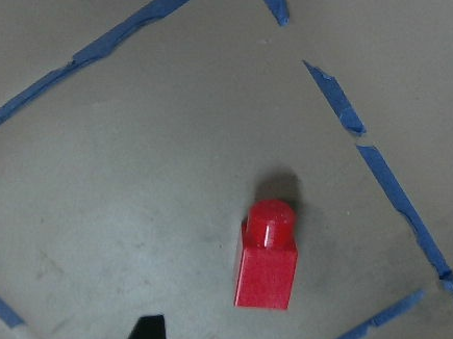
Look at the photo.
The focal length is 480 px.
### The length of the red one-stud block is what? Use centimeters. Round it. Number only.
6

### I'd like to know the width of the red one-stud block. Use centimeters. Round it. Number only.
3

